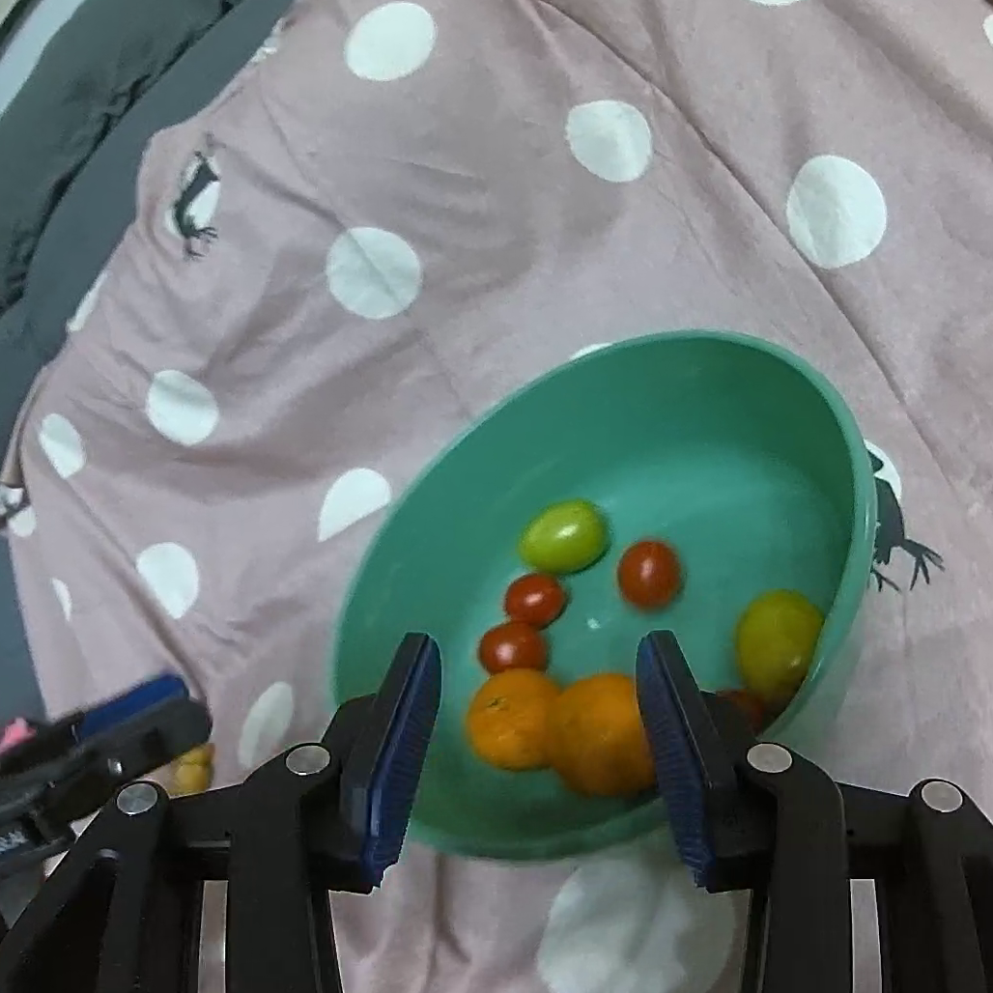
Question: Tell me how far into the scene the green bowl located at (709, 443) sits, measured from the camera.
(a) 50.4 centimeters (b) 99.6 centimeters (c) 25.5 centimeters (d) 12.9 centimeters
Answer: (c) 25.5 centimeters

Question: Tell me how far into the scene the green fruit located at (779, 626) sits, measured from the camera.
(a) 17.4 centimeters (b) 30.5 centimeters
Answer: (a) 17.4 centimeters

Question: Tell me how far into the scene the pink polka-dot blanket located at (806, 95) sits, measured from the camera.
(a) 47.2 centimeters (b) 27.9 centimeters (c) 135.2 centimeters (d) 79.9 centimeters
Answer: (b) 27.9 centimeters

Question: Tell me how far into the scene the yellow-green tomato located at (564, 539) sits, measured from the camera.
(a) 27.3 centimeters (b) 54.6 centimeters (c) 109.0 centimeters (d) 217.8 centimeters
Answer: (a) 27.3 centimeters

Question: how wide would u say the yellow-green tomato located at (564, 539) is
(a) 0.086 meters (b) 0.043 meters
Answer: (b) 0.043 meters

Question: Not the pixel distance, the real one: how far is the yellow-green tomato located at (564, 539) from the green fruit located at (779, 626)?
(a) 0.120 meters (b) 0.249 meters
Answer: (a) 0.120 meters

